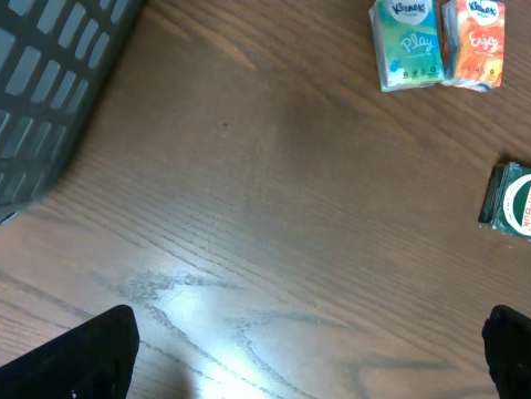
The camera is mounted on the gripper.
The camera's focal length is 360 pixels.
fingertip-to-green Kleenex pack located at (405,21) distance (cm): 28.7
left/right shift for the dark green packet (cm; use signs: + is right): 19.5
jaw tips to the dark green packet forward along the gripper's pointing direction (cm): 21.9
